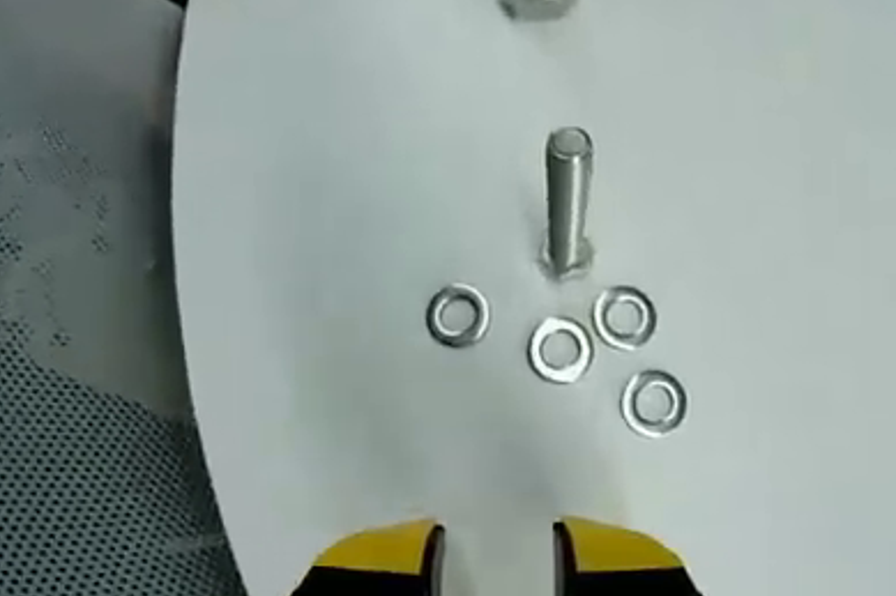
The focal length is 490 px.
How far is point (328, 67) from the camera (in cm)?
20.0
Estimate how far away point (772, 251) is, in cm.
14.5
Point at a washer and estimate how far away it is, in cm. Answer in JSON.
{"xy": [551, 325], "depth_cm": 14.8}
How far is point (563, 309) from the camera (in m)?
0.150
